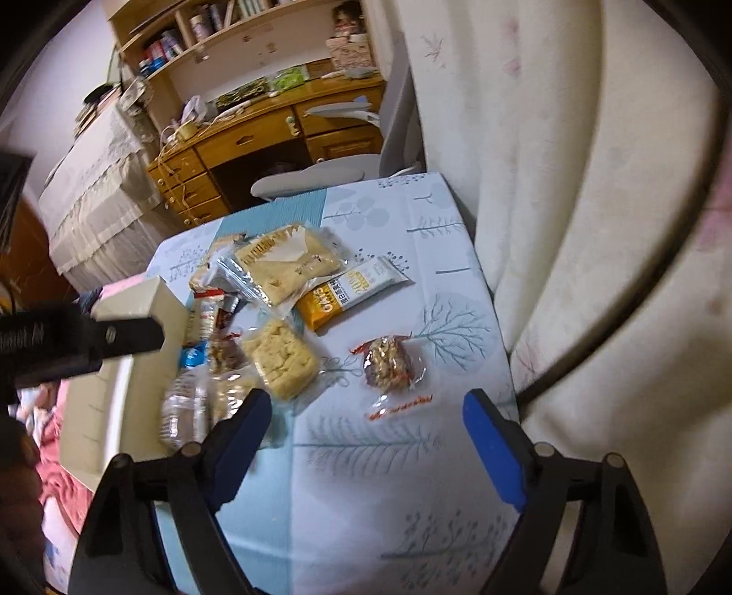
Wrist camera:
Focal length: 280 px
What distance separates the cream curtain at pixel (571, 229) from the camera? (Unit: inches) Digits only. 4.7
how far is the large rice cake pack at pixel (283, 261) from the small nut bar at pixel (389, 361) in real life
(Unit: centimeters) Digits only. 17.6
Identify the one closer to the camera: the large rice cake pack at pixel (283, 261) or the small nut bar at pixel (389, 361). small nut bar
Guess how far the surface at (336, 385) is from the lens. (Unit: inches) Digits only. 11.1
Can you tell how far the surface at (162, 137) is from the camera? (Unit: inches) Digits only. 37.8
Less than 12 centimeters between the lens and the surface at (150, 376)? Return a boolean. False
